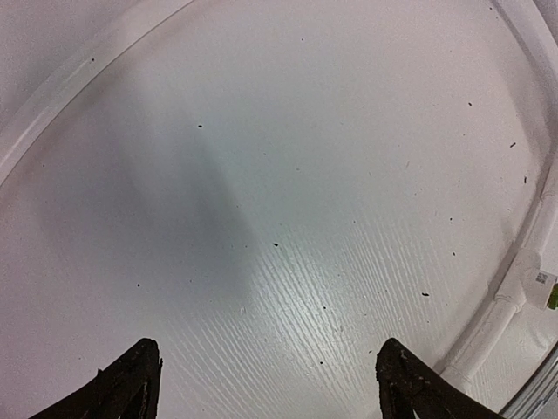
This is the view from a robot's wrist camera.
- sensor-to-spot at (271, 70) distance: 0.207 meters
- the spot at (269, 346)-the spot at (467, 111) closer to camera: the spot at (269, 346)
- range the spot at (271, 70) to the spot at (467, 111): 0.200 meters
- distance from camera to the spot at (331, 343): 0.209 meters
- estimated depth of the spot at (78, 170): 0.179 meters
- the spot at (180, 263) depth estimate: 0.191 meters
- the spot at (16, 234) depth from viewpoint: 0.167 meters
